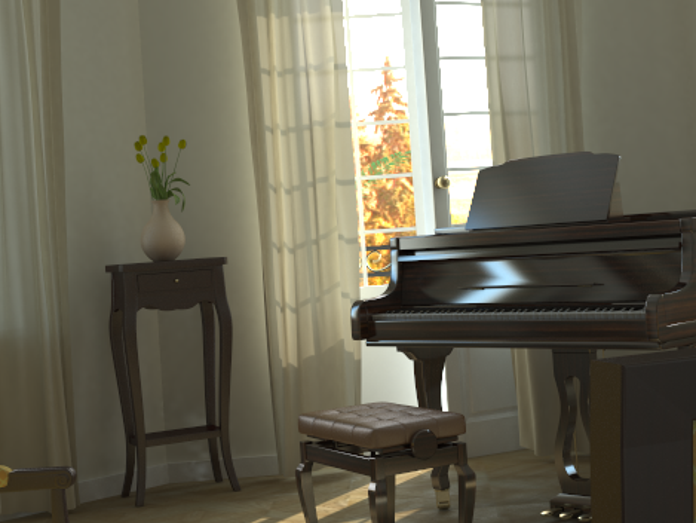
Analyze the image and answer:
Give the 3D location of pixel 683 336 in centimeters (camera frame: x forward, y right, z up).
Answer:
(438, 113, -25)

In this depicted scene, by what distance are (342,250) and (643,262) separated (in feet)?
7.42

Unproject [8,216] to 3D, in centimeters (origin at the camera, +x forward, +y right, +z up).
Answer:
(610, -153, 21)

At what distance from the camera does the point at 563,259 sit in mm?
4903

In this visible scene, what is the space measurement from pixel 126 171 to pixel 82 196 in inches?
11.2

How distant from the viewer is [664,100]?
21.9 feet

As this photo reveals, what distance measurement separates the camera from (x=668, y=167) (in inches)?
263

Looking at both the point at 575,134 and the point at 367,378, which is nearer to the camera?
the point at 575,134

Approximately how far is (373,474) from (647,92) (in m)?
3.19

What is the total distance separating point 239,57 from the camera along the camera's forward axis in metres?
6.77

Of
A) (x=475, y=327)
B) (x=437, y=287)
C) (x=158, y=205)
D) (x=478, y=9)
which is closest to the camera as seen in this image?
(x=475, y=327)

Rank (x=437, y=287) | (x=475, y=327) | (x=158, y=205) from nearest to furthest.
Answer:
(x=475, y=327)
(x=437, y=287)
(x=158, y=205)

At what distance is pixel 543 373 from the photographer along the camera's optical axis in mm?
6471

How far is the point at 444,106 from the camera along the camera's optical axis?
6.77 metres

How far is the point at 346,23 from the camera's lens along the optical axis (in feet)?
23.1

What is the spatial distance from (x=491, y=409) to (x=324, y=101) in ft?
5.92

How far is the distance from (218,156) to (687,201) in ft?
7.94

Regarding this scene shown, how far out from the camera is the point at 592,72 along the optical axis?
21.9ft

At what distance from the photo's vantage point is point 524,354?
6530mm

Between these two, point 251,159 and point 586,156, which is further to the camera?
point 251,159

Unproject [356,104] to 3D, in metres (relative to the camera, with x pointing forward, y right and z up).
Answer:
(7.06, 0.05, 0.84)

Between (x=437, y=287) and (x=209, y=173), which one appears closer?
(x=437, y=287)

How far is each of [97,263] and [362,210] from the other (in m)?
1.42
